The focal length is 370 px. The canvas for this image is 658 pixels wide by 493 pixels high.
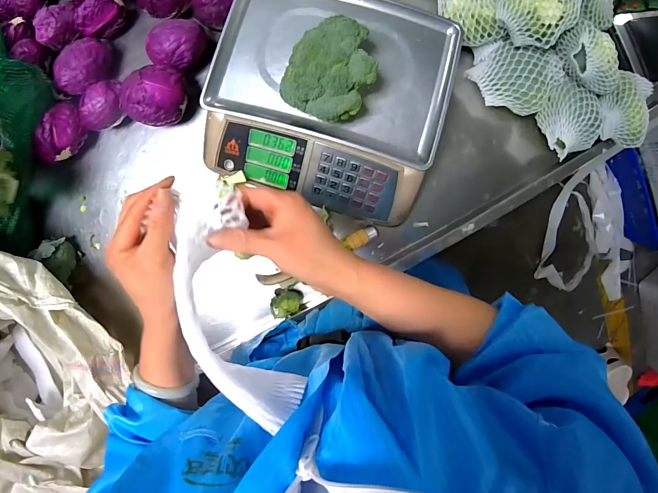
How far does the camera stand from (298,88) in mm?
409

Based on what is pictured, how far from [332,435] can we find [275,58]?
0.486m

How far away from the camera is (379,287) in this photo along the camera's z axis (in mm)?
325

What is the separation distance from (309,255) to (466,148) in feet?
1.356

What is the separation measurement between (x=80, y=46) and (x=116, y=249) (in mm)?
509

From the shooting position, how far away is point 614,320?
1.429 metres

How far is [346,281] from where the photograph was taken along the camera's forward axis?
1.050 feet

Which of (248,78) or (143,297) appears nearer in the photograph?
(143,297)

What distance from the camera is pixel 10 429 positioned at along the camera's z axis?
0.472 meters

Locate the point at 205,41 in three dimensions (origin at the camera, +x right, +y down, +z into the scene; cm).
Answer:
(-19.4, -35.3, 53.4)

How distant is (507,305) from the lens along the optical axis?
0.335 m

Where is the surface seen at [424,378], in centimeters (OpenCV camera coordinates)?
(7.1, 9.3, 25.0)

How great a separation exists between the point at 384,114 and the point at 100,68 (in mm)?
511

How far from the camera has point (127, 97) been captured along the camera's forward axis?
1.611 ft

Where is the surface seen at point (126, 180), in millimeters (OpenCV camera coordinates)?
(-374, -132, 614)

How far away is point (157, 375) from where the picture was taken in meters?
0.321

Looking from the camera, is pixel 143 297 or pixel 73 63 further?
pixel 73 63

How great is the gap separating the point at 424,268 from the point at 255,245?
0.464 metres

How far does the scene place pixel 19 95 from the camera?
439mm

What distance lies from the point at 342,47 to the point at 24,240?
0.731 meters
